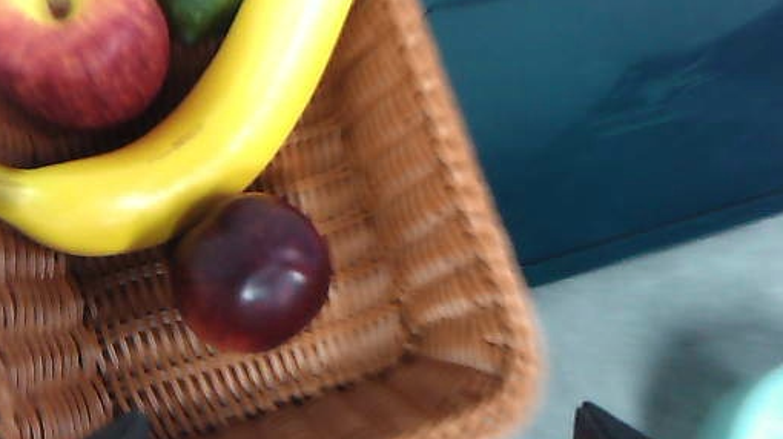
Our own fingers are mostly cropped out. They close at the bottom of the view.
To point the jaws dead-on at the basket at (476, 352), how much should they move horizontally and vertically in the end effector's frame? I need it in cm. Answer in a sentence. You'd move 4.4 centimetres to the right and 6.2 centimetres down.
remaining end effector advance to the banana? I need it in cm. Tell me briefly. 17.3 centimetres along the approach axis.
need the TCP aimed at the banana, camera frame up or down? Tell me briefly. Up from the camera's view.
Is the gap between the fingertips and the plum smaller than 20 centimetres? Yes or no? yes
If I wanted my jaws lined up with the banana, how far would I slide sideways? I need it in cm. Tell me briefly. Around 6.5 centimetres to the left.
